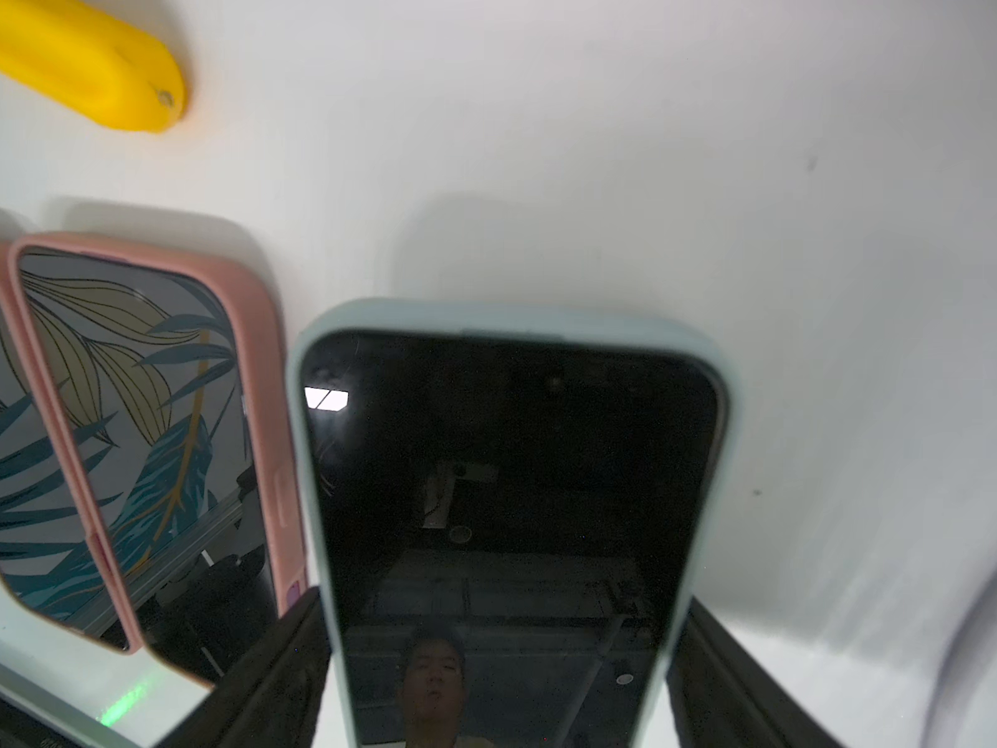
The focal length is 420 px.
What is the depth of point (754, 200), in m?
0.067
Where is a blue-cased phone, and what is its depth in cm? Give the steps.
Position in the image: (507, 454)
Endpoints: (305, 523), (702, 523)
Apparent size = 702 - 305 = 397 px
True size ≈ 7.3 cm
Depth = focal length · true size / apparent size = 420 · 7.3 / 397 = 7.7 cm
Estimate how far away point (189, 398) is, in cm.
10.5
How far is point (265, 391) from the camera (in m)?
0.102
